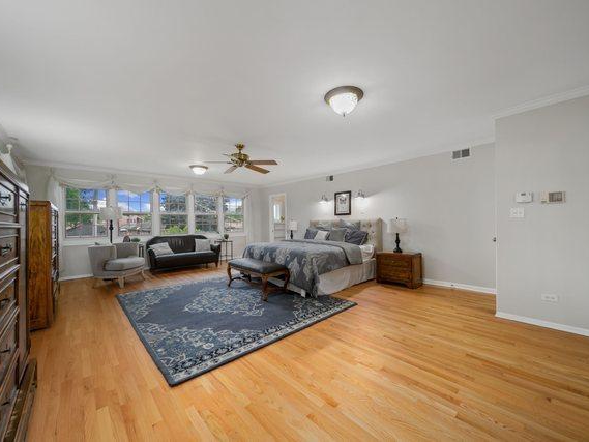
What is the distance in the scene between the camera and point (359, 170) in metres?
5.59

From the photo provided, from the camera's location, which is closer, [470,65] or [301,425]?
[301,425]

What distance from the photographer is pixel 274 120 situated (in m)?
3.07

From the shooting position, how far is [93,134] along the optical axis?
140 inches

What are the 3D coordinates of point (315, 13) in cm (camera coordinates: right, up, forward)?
(13, 126, 152)

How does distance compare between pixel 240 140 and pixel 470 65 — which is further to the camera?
pixel 240 140

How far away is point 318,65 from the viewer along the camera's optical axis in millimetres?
2004

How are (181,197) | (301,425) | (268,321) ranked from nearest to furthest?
(301,425)
(268,321)
(181,197)

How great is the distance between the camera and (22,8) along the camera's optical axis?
150cm

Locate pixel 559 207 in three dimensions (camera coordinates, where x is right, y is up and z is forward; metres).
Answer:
(2.76, 0.14, 2.52)

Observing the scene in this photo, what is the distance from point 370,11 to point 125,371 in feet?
10.1

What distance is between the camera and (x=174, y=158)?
4833 mm

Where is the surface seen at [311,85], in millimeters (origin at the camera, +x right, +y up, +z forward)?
(157, 1246, 2293)

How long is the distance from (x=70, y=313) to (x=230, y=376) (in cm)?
271

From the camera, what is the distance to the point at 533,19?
5.08 ft

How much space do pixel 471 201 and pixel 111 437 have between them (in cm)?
490

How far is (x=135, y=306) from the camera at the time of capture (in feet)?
11.3

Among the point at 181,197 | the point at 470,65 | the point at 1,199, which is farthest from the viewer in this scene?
the point at 181,197

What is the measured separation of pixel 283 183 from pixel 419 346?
593 cm

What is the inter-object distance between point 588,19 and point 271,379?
323 centimetres

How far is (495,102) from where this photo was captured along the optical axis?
2.65 metres

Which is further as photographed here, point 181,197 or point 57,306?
point 181,197

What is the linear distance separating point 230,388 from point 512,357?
231 centimetres
